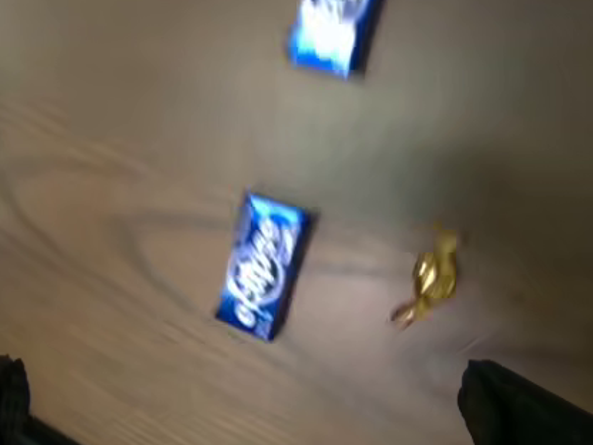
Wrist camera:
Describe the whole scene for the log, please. A blurry view looks down on a brown wood-grain surface. Two blue packs with pale markings lie on it, one cut off at the top edge, and a gold twist-wrapped piece sits to the right. Dark gripper parts show in the bottom corners.
i need the depth for the spot at pixel column 456, row 314
Measure in centimetres. Approx. 25.1 cm.
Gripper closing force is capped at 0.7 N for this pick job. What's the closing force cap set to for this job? The closing force cap is 0.7 N.
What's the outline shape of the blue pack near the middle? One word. Rectangular
Which is farther from the spot the photo was taken from, the spot at pixel column 84, row 264 or the spot at pixel column 513, row 198? The spot at pixel column 84, row 264.
Find the depth of the gold candy at column 432, row 277. Measure in centimetres. Approx. 24.3 cm.
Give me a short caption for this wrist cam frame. Small wrapped items on a wooden surface
